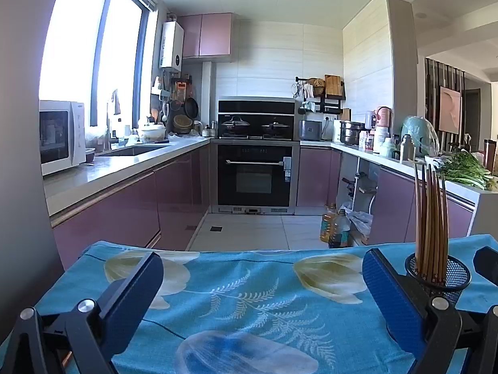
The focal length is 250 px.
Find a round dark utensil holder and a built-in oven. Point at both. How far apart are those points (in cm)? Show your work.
Round dark utensil holder: pixel (457, 277), depth ≈ 21.5 cm
Built-in oven: pixel (256, 171), depth ≈ 252.3 cm
Offset in the image plane ≈ 37.1 cm
Depth offset = 252.3 - 21.5 = 230.8 cm
Total distance = √(offset in the image plane² + depth offset²) = √(37.1² + 230.8²) = 233.8 cm
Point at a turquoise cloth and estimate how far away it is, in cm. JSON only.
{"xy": [250, 348], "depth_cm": 23.5}
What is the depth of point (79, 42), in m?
1.09
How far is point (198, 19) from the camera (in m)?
2.38
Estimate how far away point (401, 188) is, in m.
1.18
